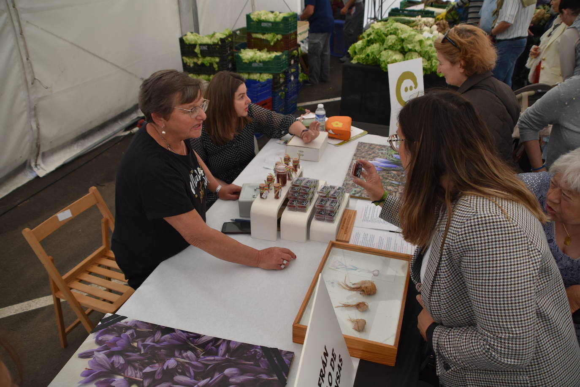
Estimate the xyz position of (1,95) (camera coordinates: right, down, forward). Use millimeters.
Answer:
(-2920, -988, 4109)

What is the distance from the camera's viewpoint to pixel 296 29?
603cm

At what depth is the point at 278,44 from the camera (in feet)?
18.7

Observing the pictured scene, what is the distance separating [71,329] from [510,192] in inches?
103

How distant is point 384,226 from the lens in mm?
2250

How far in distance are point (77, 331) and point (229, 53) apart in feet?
12.6

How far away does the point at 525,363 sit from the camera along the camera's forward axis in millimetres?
1203

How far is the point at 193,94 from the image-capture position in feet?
6.24

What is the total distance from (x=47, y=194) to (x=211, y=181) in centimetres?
275

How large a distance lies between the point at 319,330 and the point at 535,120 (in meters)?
2.33

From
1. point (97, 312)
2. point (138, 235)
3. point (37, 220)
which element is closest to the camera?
point (138, 235)

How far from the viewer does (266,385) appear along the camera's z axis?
4.49 ft

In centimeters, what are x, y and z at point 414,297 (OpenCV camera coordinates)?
(54, 45, 176)

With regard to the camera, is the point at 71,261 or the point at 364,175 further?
the point at 71,261

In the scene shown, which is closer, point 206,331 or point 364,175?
point 206,331

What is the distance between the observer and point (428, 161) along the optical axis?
1284 mm

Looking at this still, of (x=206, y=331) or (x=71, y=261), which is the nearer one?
(x=206, y=331)

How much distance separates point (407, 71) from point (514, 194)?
2096mm

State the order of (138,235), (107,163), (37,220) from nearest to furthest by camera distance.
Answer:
1. (138,235)
2. (37,220)
3. (107,163)

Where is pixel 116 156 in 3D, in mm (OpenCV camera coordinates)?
(-2198, -468, 5156)

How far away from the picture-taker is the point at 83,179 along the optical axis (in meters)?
4.64

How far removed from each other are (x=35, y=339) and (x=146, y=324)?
1.64 m

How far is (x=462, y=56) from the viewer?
243 cm
